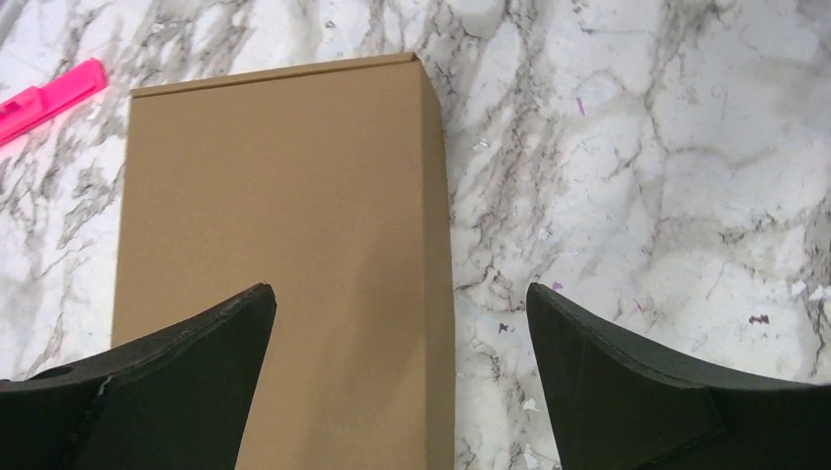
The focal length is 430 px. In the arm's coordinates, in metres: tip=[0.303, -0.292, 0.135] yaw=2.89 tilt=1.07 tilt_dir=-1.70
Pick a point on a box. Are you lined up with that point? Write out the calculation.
Box: at (286, 181)
Where the gripper would land if lowered straight down: (431, 301)
Gap right in the picture ~ -0.076 m
Gap up in the picture ~ 0.064 m
Picture right, in the arm's axes = (cos(yaw), sin(yaw)) = (cos(2.89), sin(2.89)) = (-0.969, 0.249)
Picture up, in the arm's axes = (-sin(yaw), cos(yaw)) = (-0.249, -0.969)
Move = gap right * picture right + gap up * picture up = -0.076 * (-0.969, 0.249) + 0.064 * (-0.249, -0.969) = (0.058, -0.081) m
Goal = tip + move = (0.303, -0.292) + (0.058, -0.081) = (0.361, -0.373) m
Length of the move = sqrt(0.058**2 + (-0.081)**2) = 0.100 m
Lined up (within 0.02 m)? 0.100 >= 0.02, so no
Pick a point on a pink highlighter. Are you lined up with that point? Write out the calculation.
Pink highlighter: at (35, 105)
Where the gripper would land if lowered straight down: (431, 301)
Gap right in the picture ~ -0.331 m
Gap up in the picture ~ 0.163 m
Picture right, in the arm's axes = (cos(yaw), sin(yaw)) = (cos(2.89), sin(2.89)) = (-0.969, 0.249)
Picture up, in the arm's axes = (-sin(yaw), cos(yaw)) = (-0.249, -0.969)
Move = gap right * picture right + gap up * picture up = -0.331 * (-0.969, 0.249) + 0.163 * (-0.249, -0.969) = (0.280, -0.240) m
Goal = tip + move = (0.303, -0.292) + (0.280, -0.240) = (0.583, -0.532) m
Length of the move = sqrt(0.280**2 + (-0.240)**2) = 0.369 m
Lined up (within 0.02 m)? 0.369 >= 0.02, so no
